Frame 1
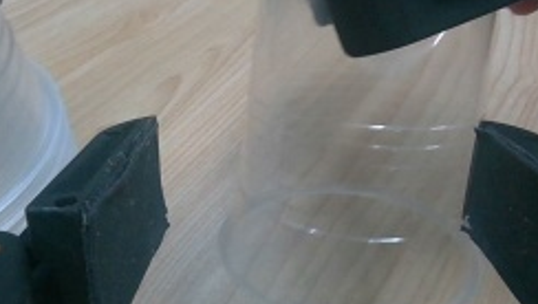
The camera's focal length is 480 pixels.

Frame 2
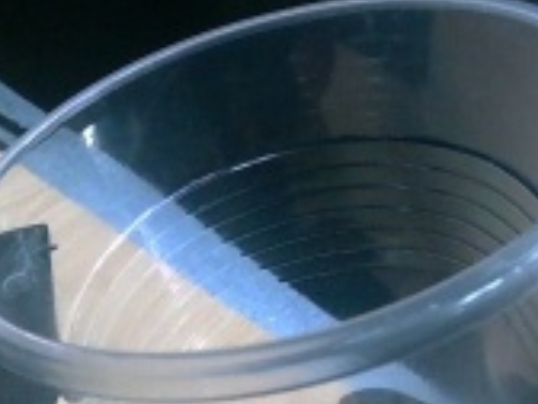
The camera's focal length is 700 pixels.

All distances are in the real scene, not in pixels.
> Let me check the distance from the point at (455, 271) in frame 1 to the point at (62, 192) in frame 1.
0.163m
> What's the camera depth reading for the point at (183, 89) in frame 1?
0.261m
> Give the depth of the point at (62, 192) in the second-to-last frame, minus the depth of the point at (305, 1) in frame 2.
-1.039m
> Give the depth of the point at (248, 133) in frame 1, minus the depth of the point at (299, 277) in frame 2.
0.098m
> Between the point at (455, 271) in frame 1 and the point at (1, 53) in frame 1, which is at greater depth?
The point at (455, 271) in frame 1
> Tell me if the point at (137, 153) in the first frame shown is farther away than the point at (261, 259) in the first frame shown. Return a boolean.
False
